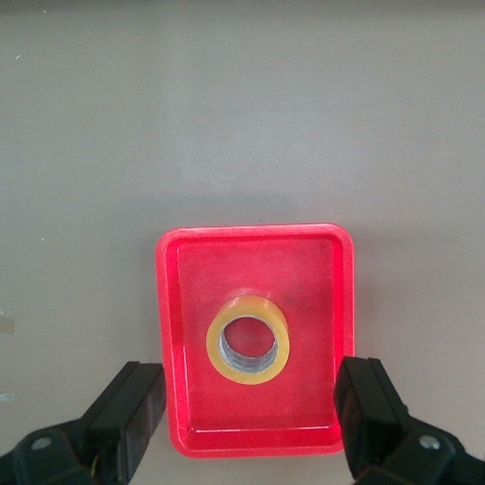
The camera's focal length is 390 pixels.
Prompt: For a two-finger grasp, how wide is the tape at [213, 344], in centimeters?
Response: It measures about 10.9 cm.

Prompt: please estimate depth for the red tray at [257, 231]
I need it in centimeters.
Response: 52.4 cm or so.

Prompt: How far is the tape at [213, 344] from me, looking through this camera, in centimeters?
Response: About 52.0 cm.

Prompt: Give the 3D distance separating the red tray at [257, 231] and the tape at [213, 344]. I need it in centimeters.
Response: About 16.0 cm, straight-line.

